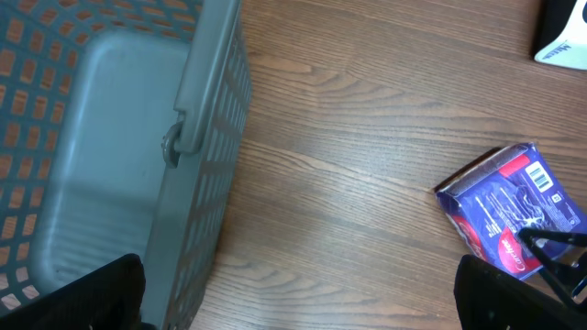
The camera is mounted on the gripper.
The purple packet at (506, 196) sideways from the fingers: how far? Report lengths in millimetres. 237 right
The barcode at (535, 170) sideways from the fingers: how far? Report lengths in millimetres. 267 right
The basket at (108, 196) sideways from the fingers: how far? Report lengths in millimetres. 260 left
How far should the end effector advance along its axis to be level with the basket at (108, 196)? Report lengths in millimetres. 280
Determine the axial distance between the fingertips and the purple packet at (506, 196). Report lengths in millimetres. 211
By how much should the gripper move forward to bring its tips level with the barcode at (535, 170)? Report lengths in millimetres. 222
